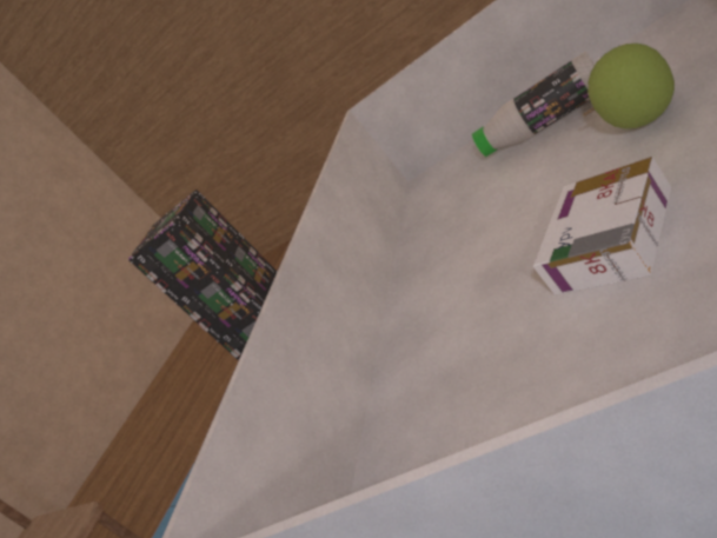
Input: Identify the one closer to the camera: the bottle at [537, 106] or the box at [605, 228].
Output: box
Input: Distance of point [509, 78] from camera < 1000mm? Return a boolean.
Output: true
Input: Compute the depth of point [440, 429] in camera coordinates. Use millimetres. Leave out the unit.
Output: 428
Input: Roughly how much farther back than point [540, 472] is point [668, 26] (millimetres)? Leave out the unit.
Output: 431
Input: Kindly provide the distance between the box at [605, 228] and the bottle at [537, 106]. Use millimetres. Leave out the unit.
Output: 261
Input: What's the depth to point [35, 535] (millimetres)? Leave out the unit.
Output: 1764
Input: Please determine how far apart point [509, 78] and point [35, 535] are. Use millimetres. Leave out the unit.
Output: 1752
